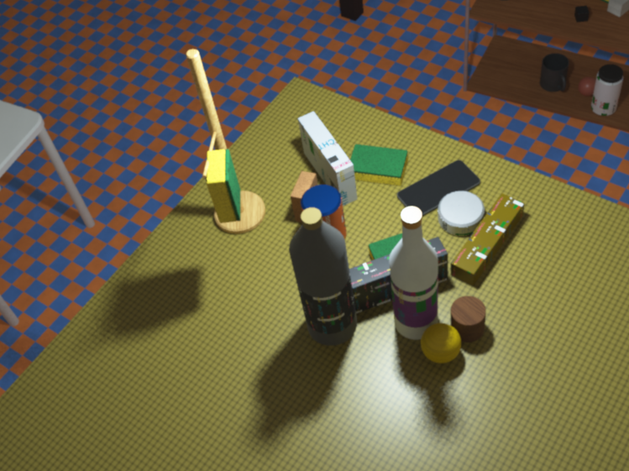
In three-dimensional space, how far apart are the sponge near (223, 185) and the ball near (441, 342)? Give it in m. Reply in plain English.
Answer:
About 0.4 m, straight-line.
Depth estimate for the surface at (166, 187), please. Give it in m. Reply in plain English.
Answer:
It's about 2.7 m away.
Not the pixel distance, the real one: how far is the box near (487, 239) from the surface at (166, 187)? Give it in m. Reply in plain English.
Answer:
Looks like 1.4 m.
